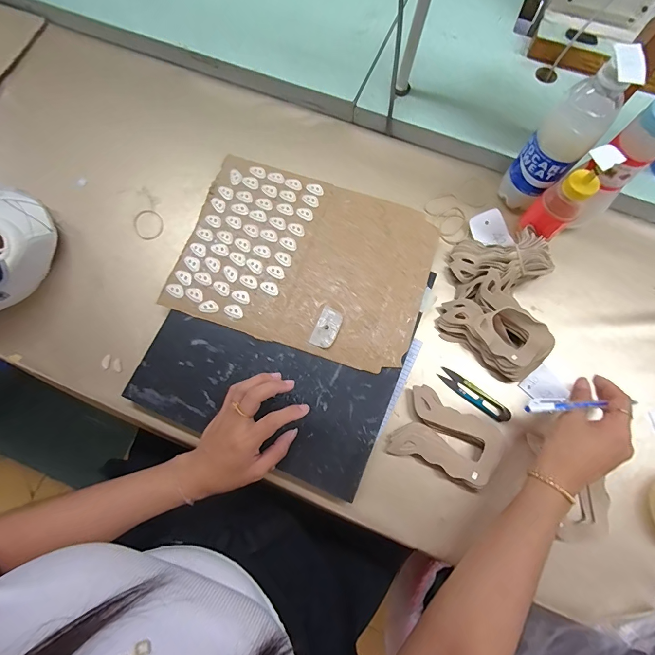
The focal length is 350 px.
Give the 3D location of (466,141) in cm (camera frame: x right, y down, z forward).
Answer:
(21.9, -29.3, 55.4)

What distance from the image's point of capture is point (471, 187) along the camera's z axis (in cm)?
53.5

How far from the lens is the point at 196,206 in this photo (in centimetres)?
50.5

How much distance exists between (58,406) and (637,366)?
4.612 ft

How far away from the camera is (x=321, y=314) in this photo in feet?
1.471

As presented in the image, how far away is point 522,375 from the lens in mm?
447

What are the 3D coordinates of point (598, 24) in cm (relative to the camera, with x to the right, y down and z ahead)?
(39.1, -43.7, 50.8)

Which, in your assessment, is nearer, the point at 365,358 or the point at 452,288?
the point at 365,358

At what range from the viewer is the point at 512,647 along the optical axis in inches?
12.08

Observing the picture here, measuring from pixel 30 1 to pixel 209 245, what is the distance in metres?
0.564

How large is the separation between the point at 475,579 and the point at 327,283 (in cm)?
35.1

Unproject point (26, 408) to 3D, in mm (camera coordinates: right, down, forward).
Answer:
(-934, 251, 1092)

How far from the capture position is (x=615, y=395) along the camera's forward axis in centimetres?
37.2

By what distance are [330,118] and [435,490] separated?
55.9 cm

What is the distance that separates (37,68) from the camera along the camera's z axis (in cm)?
58.3

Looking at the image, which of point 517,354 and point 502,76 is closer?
point 517,354

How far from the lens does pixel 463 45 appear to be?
0.563 m

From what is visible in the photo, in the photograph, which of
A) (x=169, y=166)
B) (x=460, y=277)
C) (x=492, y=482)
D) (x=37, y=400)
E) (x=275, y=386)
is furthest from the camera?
(x=37, y=400)

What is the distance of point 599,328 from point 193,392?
20.85 inches

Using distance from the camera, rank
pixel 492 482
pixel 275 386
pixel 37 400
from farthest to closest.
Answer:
pixel 37 400 > pixel 492 482 > pixel 275 386

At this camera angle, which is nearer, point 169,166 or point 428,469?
point 428,469

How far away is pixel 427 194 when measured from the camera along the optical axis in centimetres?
52.4

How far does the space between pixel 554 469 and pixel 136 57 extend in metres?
0.843
